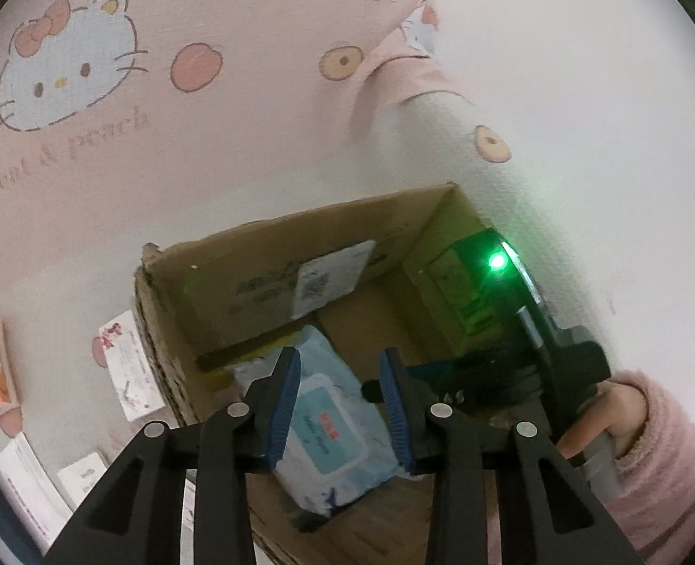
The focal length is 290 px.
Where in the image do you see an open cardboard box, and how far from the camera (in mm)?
(237, 274), 169 mm

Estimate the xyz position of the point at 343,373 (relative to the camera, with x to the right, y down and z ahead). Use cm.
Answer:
(-0.4, 8.5, 26.1)

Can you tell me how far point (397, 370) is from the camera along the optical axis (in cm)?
9.8

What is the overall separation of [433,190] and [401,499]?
0.907 feet

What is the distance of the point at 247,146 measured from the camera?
35.5cm

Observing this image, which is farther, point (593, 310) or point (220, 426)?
point (593, 310)

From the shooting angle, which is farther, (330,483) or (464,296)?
(464,296)

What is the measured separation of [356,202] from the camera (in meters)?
0.196

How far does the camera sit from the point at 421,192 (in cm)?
24.2

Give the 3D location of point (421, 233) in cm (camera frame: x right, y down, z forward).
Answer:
(8.3, -5.5, 31.7)

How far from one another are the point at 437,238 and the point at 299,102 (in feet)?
0.894

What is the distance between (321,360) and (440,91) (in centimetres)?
35.6

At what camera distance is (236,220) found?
358 mm

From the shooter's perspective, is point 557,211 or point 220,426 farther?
point 557,211

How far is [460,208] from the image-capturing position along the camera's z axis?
0.276m

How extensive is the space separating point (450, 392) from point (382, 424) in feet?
0.452

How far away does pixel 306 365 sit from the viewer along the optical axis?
0.244 meters

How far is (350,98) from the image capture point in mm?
348
